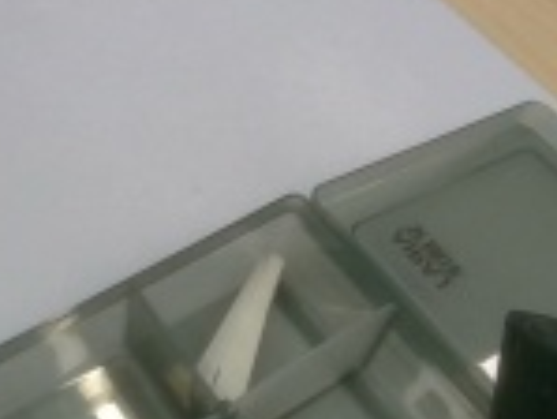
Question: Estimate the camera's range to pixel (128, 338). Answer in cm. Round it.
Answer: 25

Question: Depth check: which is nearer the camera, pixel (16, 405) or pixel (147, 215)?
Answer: pixel (16, 405)

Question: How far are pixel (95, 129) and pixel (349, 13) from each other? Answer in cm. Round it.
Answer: 14

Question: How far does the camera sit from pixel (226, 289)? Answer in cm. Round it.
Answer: 27

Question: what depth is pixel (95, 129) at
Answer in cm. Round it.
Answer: 32

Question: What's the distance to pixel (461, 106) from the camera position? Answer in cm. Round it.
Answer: 36

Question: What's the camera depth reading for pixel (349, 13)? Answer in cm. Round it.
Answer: 39

